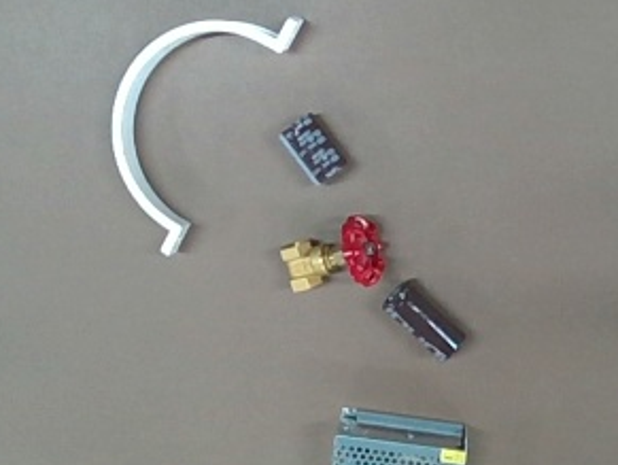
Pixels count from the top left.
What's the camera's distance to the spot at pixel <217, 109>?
The camera is 627 mm from the spot at pixel <217, 109>.
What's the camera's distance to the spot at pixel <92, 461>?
The camera is 696 mm from the spot at pixel <92, 461>.
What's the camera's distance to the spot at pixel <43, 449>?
The camera is 701 mm from the spot at pixel <43, 449>.
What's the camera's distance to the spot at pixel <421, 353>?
The camera is 634 mm from the spot at pixel <421, 353>.
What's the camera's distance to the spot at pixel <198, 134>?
The camera is 633 mm from the spot at pixel <198, 134>.
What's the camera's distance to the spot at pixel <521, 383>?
The camera is 624 mm from the spot at pixel <521, 383>.
